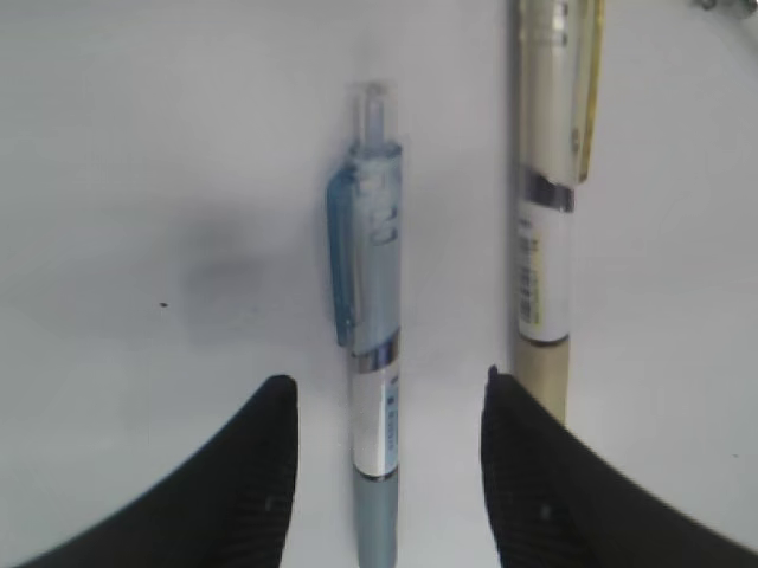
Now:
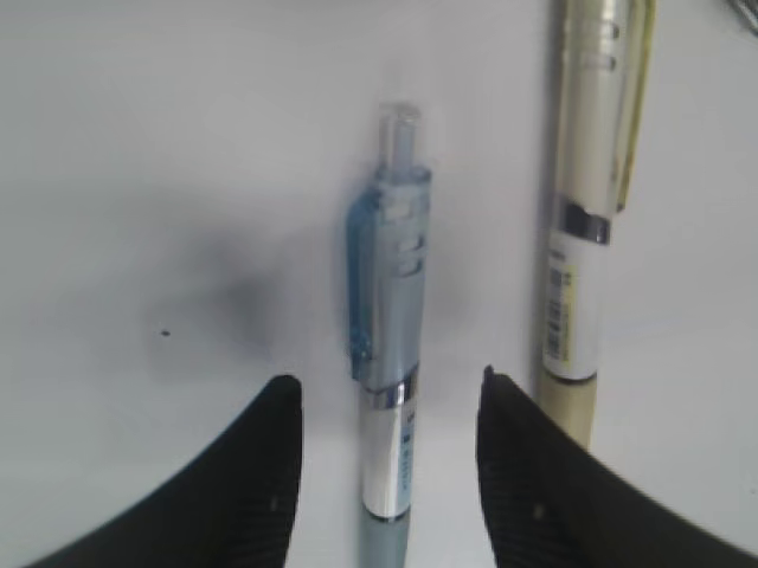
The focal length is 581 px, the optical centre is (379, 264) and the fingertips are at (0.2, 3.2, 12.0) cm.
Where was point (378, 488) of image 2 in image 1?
[367, 448]
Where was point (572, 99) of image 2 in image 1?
[530, 75]
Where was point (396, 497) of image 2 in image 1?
[384, 457]
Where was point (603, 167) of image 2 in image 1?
[563, 138]
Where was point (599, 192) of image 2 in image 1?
[561, 162]
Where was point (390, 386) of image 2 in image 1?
[373, 349]
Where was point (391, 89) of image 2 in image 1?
[362, 72]
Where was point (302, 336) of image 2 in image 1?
[292, 306]
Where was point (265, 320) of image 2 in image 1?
[259, 292]
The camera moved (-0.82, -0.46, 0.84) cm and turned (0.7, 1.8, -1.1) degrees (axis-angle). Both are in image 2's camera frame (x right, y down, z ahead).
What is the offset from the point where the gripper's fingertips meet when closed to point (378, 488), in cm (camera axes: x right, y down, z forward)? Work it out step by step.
Same point in image 1: (367, 448)
Lens distortion: small
Corrected for the turn = (367, 448) rotated by (-0.7, -1.8, 1.1) degrees = (345, 456)
Disparity in x = 345 − 378 = -33 px
Pixels from centre = 345 − 379 = -34 px
Depth = (focal length × move right − pixels from centre × move ahead) / disparity = (581 × (-0.82) − (-34) × 0.84) / (-33) = (-476.42 − (-28.56)) / (-33) = -447.86 / (-33) = 13.6 cm
Right of the camera = (x − centre x) × depth / focal length = (378 − 379) × 13.6 / 581 = 0.0 cm
Down from the camera = (y − centre y) × depth / focal length = (488 − 264) × 13.6 / 581 = 5.2 cm
From the fingertips = (right, down, depth) − fingertips = (0.0, 5.2, 13.6) − (0.2, 3.2, 12.0) = (-0.2, 2.0, 1.6) cm
Between the fingers? no
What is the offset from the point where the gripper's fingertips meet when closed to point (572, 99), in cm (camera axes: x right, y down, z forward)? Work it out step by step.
Same point in image 1: (530, 75)
Lens distortion: small
Corrected for the turn = (530, 75) rotated by (-0.7, -1.8, 1.1) degrees = (514, 87)
Disparity in x = 514 − 572 = -58 px
Pixels from centre = 514 − 379 = 135 px
Depth = (focal length × move right − pixels from centre × move ahead) / disparity = (581 × (-0.82) − 135 × 0.84) / (-58) = (-476.42 − 113.4) / (-58) = -589.82 / (-58) = 10.2 cm
Right of the camera = (x − centre x) × depth / focal length = (572 − 379) × 10.2 / 581 = 3.4 cm
Down from the camera = (y − centre y) × depth / focal length = (99 − 264) × 10.2 / 581 = -2.9 cm
From the fingertips = (right, down, depth) − fingertips = (3.4, -2.9, 10.2) − (0.2, 3.2, 12.0) = (3.2, -6.1, -1.8) cm
Between the fingers? no
